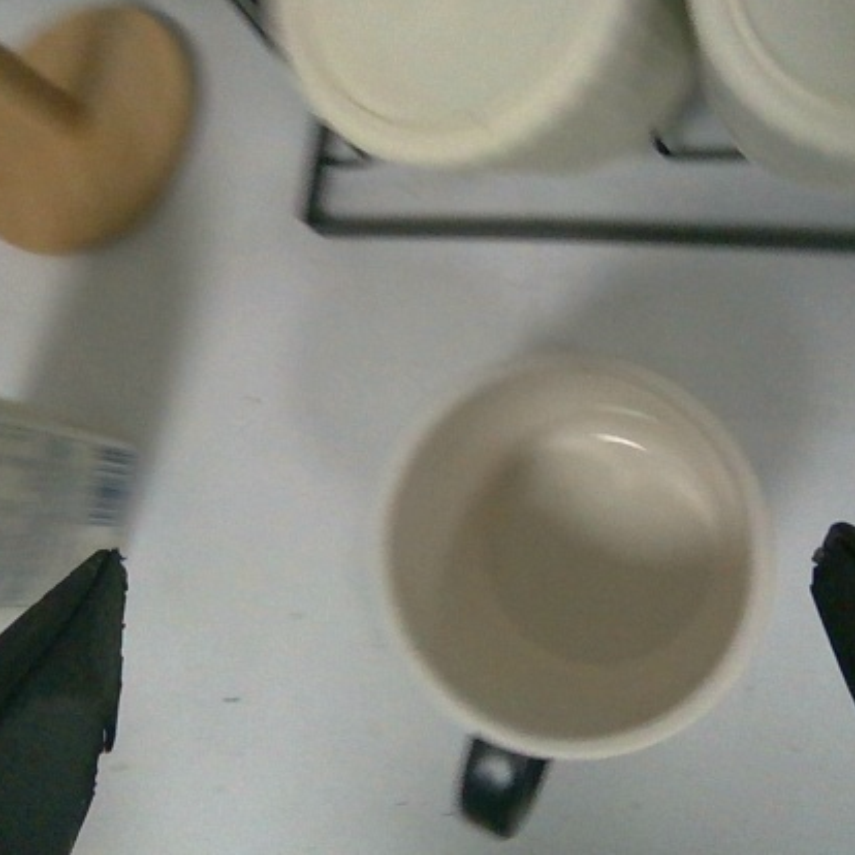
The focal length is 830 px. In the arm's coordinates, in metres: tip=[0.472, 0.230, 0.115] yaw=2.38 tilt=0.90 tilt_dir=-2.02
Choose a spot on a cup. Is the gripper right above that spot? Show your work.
Cup: pixel (577, 540)
Going straight down, the gripper lands at: (591, 608)
Offset right in the image: about -0.004 m
Offset up in the image: about 0.021 m
Image right, in the arm's axes = (cos(yaw), sin(yaw)) = (cos(2.38), sin(2.38)) = (-0.724, 0.690)
Image up, in the arm's axes = (-sin(yaw), cos(yaw)) = (-0.690, -0.724)
Move = offset right * image right + offset up * image up = -0.004 * (-0.724, 0.690) + 0.021 * (-0.690, -0.724) = (-0.012, -0.018) m
New position = tip + move = (0.472, 0.230) + (-0.012, -0.018) = (0.460, 0.212) m
Distance to move = sqrt((-0.012)^2 + (-0.018)^2) = 0.022 m
Lined up (within 0.02 m)? 0.022 >= 0.02, so no
